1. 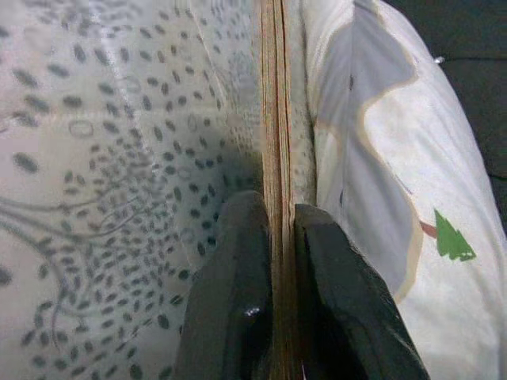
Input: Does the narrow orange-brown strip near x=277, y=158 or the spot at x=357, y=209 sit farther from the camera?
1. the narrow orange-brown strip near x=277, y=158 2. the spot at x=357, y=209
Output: 2.
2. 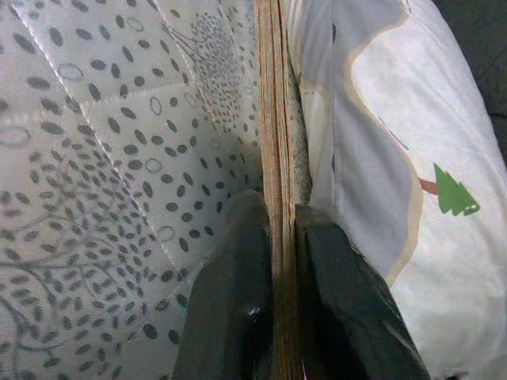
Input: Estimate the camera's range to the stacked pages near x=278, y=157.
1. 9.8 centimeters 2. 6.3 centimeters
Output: 1.
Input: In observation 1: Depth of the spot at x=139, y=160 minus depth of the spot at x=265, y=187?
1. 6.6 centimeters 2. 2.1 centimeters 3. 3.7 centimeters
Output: 1.
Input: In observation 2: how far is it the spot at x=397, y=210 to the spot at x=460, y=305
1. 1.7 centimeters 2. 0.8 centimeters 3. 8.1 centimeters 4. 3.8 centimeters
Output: 3.
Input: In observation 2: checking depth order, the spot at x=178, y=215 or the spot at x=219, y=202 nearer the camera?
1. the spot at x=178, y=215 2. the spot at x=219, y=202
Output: 1.
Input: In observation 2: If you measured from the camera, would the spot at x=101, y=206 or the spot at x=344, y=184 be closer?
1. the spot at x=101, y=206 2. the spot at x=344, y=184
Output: 1.
